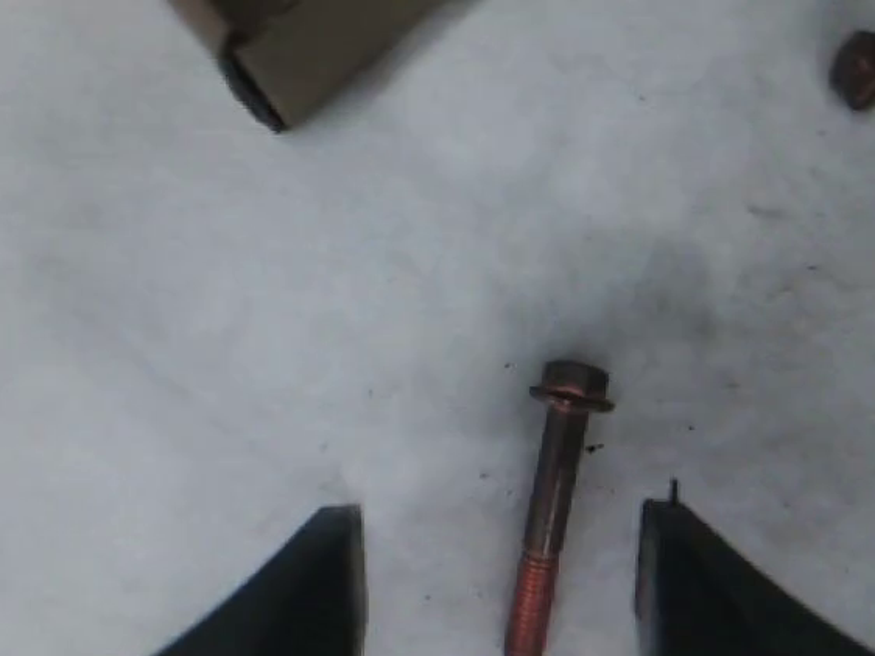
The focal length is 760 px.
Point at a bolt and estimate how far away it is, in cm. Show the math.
Position in the image: (573, 388)
Endpoints: (549, 621), (574, 362)
Apparent size = √((574 - 549)² + (621 - 362)²) = 260 px
Real size ≈ 6.4 cm
Distance from the camera = focal length · real size / apparent size = 760 · 6.4 / 260 = 18.7 cm
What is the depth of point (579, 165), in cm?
19.0
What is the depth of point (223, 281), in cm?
18.5
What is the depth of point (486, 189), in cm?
18.9
